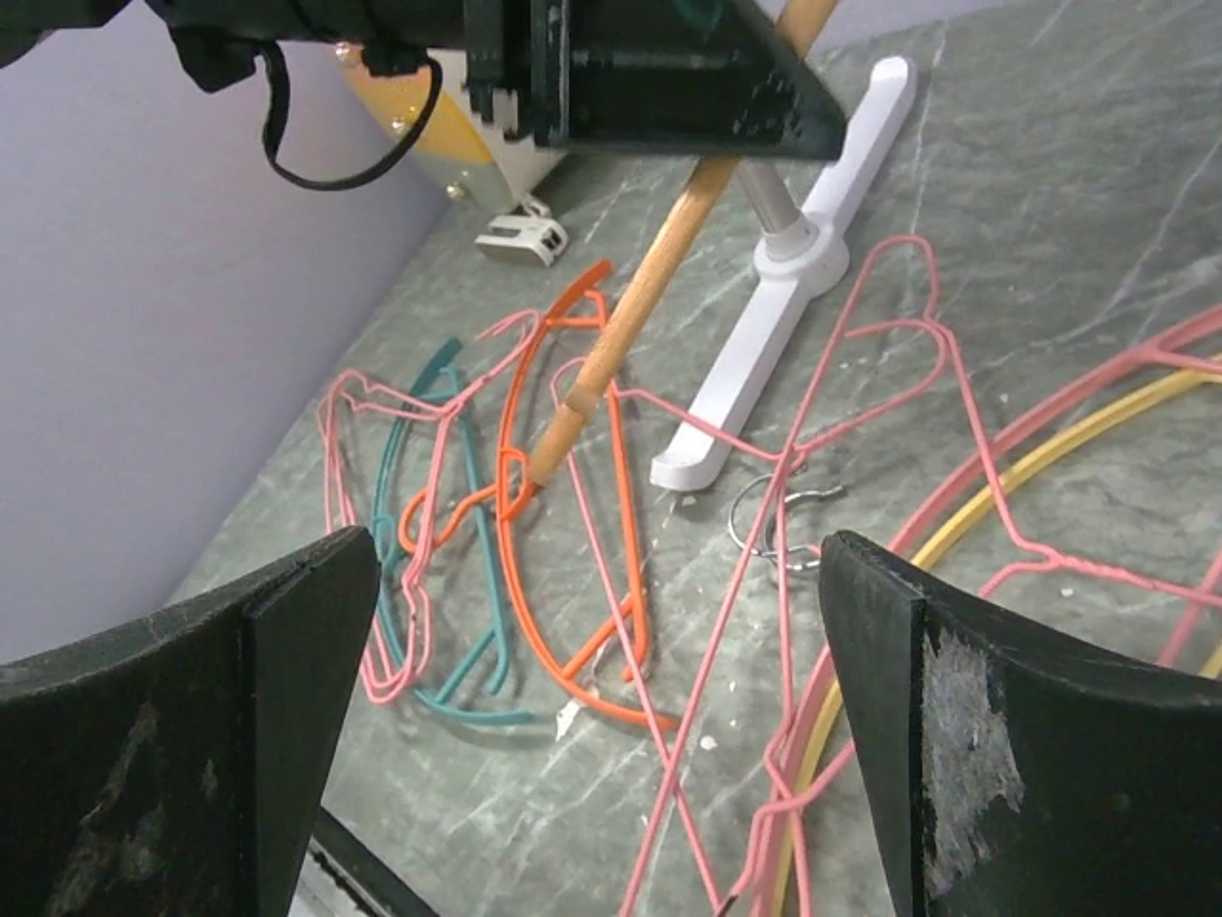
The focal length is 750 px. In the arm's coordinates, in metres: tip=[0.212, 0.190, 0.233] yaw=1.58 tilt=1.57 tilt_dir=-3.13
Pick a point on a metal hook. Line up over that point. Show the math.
Metal hook: at (837, 491)
Spot straight below the gripper: (910, 804)
Gap right in the picture ≈ -0.002 m
Gap up in the picture ≈ 0.155 m
Picture right, in the arm's axes = (cos(yaw), sin(yaw)) = (cos(1.58), sin(1.58)) = (-0.009, 1.000)
Picture up, in the arm's axes = (-sin(yaw), cos(yaw)) = (-1.000, -0.009)
Move = gap right × picture right + gap up × picture up = -0.002 × (-0.009, 1.000) + 0.155 × (-1.000, -0.009) = (-0.155, -0.003) m
Goal = tip + move = (0.212, 0.190) + (-0.155, -0.003) = (0.057, 0.187) m
Distance to move = √((-0.155)² + (-0.003)²) = 0.155 m
Already lined up (within 0.02 m)? 0.155 ≥ 0.02, so no
